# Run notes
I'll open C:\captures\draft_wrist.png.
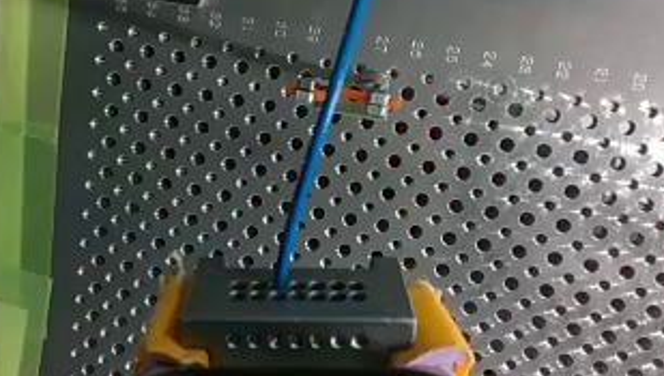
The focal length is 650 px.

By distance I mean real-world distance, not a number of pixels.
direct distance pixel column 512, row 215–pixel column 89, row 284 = 276 millimeters
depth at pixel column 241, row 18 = 384 millimeters
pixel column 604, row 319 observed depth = 389 millimeters
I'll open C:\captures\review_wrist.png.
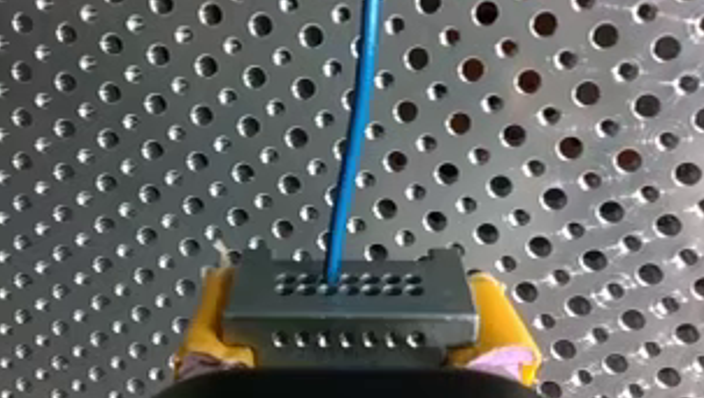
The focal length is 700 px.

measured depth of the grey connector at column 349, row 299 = 120 millimeters
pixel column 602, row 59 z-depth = 241 millimeters
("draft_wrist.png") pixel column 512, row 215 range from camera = 385 millimeters
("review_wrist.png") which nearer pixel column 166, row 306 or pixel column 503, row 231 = pixel column 503, row 231
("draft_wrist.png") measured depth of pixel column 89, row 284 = 426 millimeters
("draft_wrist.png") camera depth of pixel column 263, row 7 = 381 millimeters
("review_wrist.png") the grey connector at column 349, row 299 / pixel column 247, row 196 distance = 175 millimeters
